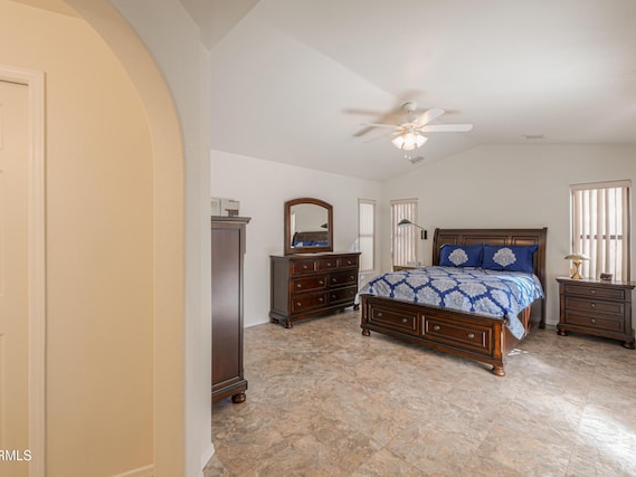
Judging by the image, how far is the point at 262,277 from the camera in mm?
4591

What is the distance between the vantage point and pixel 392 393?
8.51 feet

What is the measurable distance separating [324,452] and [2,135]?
2.38m

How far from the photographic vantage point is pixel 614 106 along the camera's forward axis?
2.89m

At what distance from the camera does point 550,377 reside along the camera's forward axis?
295 cm

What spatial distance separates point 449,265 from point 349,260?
1.59 meters

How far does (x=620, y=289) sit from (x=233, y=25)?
4.83m

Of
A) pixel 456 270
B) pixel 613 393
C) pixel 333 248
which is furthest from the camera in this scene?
pixel 333 248

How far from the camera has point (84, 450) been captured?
1510mm

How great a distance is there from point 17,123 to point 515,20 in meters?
2.72

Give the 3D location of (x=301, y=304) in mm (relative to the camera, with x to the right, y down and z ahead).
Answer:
(-249, 956, 4499)

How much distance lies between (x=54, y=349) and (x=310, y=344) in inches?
105

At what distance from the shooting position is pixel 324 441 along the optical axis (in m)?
1.99

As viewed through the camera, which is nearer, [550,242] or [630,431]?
[630,431]

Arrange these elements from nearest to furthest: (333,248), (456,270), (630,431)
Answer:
(630,431), (456,270), (333,248)

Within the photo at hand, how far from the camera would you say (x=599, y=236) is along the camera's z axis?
170 inches

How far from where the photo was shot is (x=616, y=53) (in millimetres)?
2033

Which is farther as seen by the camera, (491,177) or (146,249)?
(491,177)

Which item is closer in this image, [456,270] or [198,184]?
[198,184]

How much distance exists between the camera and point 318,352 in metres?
3.47

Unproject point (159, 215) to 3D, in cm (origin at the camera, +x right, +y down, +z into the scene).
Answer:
(-72, -11, 139)

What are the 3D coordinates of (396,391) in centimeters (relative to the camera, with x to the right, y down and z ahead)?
(65, 129, 263)

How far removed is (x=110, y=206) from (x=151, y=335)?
27.5 inches
